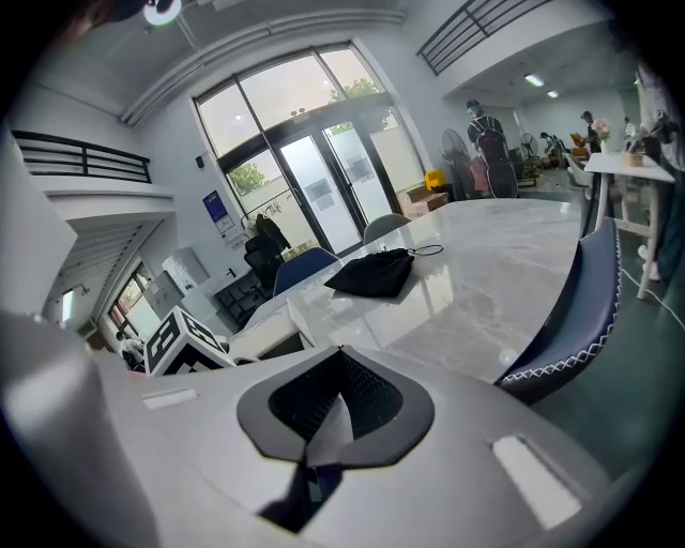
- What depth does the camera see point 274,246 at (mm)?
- Around 2238 millimetres.
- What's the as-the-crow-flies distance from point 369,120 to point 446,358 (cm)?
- Around 365.2 centimetres.
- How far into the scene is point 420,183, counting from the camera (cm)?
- Around 281.1 centimetres.
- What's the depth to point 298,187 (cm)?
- Around 252.2 centimetres.
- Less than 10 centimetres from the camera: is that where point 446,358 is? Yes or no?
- No.
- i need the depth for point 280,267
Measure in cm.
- Around 87.4 centimetres.
